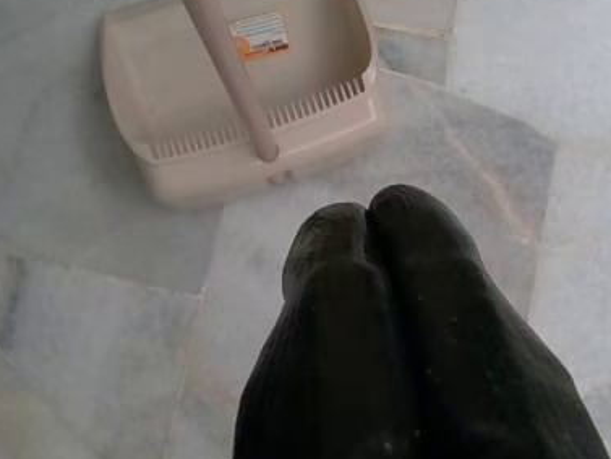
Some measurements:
The estimated depth of the spot at <198, 244> from the camera is 66.6 cm.
The estimated depth of the spot at <149, 325> from the camera is 65.8 cm.
The estimated depth of the spot at <180, 365> from the camera is 65.1 cm.
The estimated depth of the spot at <313, 111> from the camera is 59.0 cm.
The estimated depth of the spot at <457, 4> from the camera is 69.5 cm.
The estimated depth of the spot at <154, 250> from the camera is 66.9 cm.
The distance from the camera to the spot at <579, 250> is 64.7 cm.
